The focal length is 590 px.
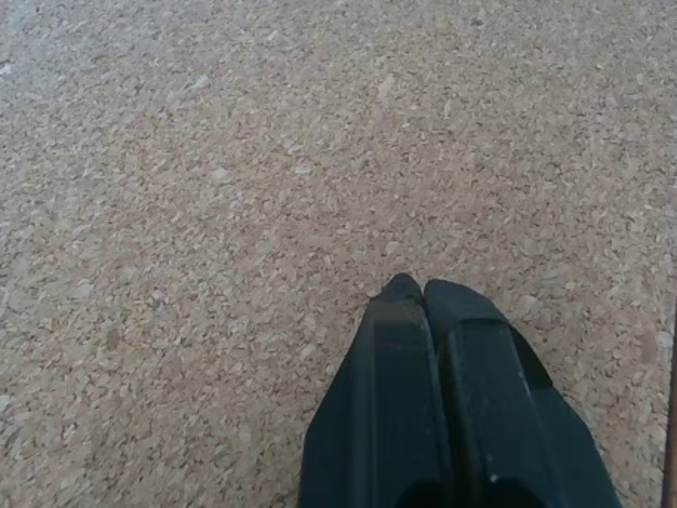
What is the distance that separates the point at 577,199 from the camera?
0.377 ft

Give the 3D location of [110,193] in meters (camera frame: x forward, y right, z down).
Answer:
(0.134, -0.051, -0.014)

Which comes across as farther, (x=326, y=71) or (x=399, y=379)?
(x=326, y=71)

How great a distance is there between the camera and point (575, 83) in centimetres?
13.5

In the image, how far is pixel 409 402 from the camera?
68 mm

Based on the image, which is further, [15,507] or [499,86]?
[499,86]

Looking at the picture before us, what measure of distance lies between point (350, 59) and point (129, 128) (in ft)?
0.191

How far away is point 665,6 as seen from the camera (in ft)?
0.490

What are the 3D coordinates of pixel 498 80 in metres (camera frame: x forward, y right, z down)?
(0.140, 0.039, -0.042)

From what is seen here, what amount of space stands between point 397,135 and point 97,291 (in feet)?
0.235

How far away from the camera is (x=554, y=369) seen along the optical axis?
0.095 metres

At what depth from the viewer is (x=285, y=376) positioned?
10.2cm

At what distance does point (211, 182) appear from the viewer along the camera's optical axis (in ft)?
0.433

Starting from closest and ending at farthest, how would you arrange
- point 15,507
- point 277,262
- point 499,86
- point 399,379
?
point 399,379, point 15,507, point 277,262, point 499,86

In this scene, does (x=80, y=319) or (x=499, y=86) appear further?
(x=499, y=86)

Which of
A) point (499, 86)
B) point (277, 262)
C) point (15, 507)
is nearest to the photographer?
point (15, 507)

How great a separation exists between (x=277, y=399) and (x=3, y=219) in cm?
8.0

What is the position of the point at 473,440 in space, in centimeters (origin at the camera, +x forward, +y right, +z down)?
(6.3, 1.5, 2.0)

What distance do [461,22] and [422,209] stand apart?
2.64 inches

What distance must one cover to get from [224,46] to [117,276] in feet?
0.252

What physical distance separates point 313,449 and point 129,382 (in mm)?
46

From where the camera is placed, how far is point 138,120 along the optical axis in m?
0.149

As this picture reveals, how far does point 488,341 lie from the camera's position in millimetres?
79
